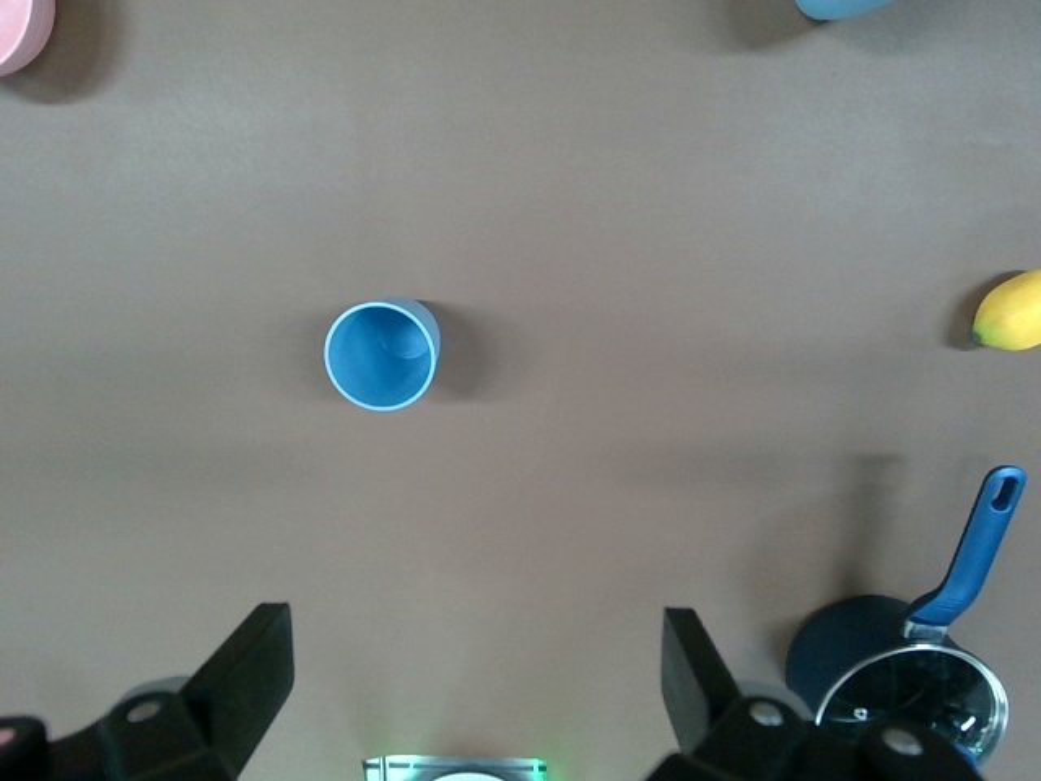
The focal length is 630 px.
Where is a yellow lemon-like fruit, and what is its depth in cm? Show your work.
Location: (1006, 324)
Edge pixels: (1006, 282), (1006, 349)
Apparent size = 349 − 282 = 67 px
Physical size ≈ 5.4 cm
Distance from the camera = focal length × physical size ÷ apparent size = 630 × 5.4 ÷ 67 = 50.8 cm
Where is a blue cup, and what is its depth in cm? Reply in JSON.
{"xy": [384, 342], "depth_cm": 54.1}
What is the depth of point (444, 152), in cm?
50.5
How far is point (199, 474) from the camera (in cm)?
58.5
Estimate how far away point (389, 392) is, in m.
0.482
